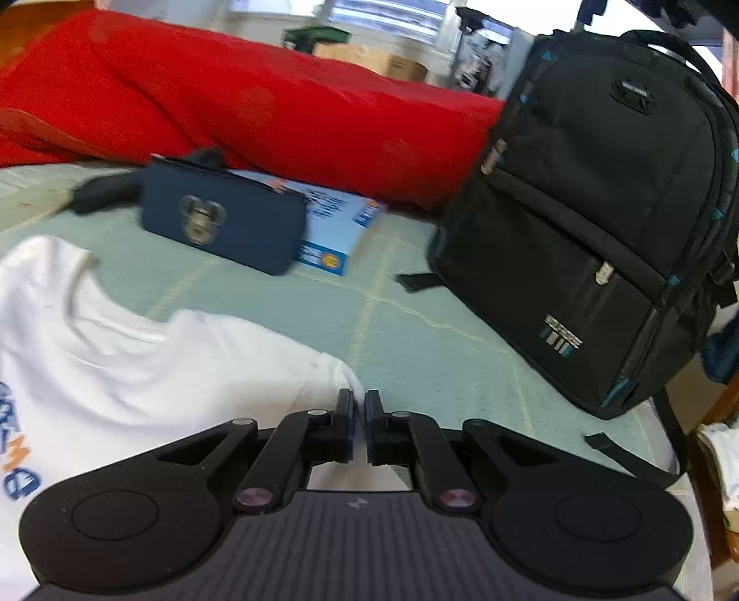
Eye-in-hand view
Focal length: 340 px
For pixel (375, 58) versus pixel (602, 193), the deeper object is pixel (375, 58).
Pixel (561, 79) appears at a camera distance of 9.8 inches.
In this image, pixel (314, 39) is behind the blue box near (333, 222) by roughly 33.2 inches.
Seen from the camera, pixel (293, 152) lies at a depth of 16.1 inches.
